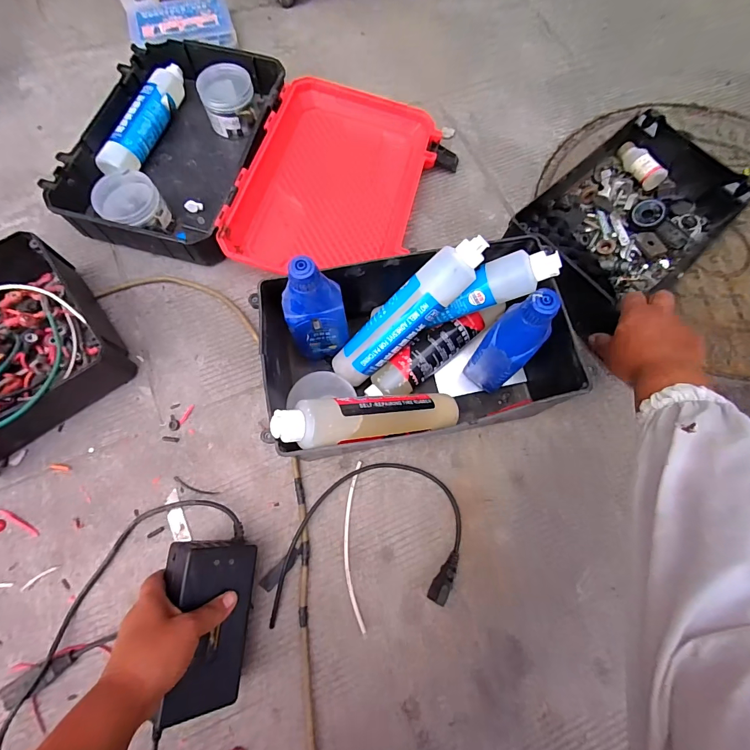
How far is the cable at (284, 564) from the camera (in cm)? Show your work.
Edges: (261, 580), (454, 580)
Actual span ≈ 23.2 cm
Apparent span = 454 − 261 = 193 px
Focal length ≈ 380 px
Distance from the camera = focal length × actual span / apparent span = 380 × 23.2 / 193 = 45.7 cm
